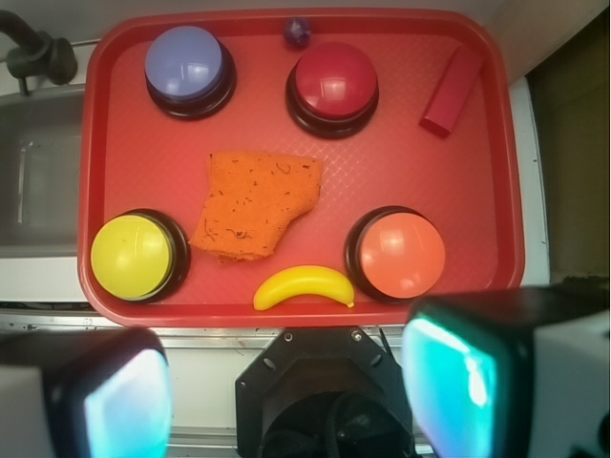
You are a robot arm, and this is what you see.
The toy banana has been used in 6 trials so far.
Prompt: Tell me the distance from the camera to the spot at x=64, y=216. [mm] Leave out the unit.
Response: 299

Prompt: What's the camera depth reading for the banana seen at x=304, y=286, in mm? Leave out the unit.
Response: 265

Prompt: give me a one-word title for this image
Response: Tray

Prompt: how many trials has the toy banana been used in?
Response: 6 trials

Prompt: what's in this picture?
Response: A red tray holding four round push buttons, an orange cloth, a toy banana, a red block and a small purple ball-like object, seen from above with gripper parts along the bottom edge.

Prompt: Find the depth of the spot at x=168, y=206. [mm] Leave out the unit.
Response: 285

